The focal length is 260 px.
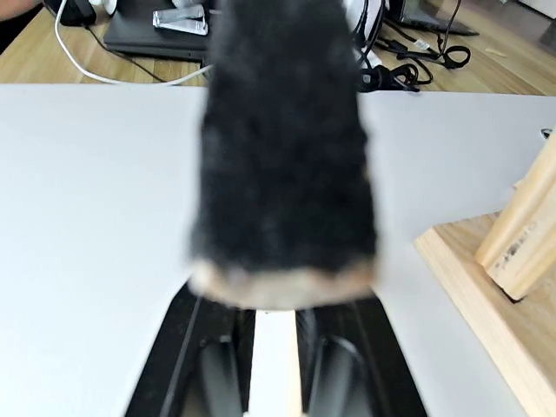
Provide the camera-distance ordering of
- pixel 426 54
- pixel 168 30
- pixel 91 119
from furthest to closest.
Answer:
1. pixel 426 54
2. pixel 168 30
3. pixel 91 119

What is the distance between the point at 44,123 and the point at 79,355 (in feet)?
0.86

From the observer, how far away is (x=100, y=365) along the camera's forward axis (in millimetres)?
160

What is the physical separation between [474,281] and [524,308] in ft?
0.12

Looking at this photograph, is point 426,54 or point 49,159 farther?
point 426,54

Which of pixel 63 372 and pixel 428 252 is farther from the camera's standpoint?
pixel 428 252

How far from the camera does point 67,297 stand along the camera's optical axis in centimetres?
18.1

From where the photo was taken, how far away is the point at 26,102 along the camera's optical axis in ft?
1.00

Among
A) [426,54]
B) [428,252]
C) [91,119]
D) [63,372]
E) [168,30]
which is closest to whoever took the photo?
[63,372]

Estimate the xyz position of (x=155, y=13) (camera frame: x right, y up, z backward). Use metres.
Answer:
(-0.194, 0.323, -0.418)

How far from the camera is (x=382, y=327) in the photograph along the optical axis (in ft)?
0.19

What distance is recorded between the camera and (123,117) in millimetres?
312

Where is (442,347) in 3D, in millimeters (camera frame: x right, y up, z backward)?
(120, -95, -191)

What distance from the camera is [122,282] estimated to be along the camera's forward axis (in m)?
0.19

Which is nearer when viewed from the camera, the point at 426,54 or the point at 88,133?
the point at 88,133

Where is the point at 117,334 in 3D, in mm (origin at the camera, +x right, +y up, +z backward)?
(-103, -77, -171)

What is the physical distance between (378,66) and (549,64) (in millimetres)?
696

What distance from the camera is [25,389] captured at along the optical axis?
5.76 inches

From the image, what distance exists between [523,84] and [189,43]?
0.72 metres

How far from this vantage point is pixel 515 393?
0.585 ft

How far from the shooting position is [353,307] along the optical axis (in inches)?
2.42

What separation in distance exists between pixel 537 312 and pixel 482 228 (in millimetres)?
73

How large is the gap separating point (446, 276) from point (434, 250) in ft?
0.07
